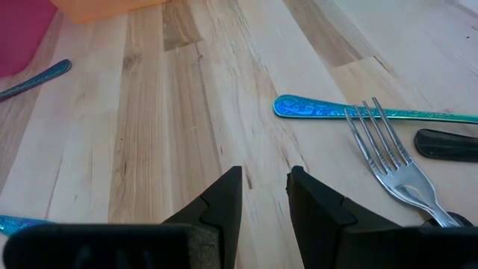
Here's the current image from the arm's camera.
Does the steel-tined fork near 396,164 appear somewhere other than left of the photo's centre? yes
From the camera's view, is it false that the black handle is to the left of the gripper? yes
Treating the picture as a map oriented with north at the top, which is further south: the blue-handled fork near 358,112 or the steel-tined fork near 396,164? the steel-tined fork
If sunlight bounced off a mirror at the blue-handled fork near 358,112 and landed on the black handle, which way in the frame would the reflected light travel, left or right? right
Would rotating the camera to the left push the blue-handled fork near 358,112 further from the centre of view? yes
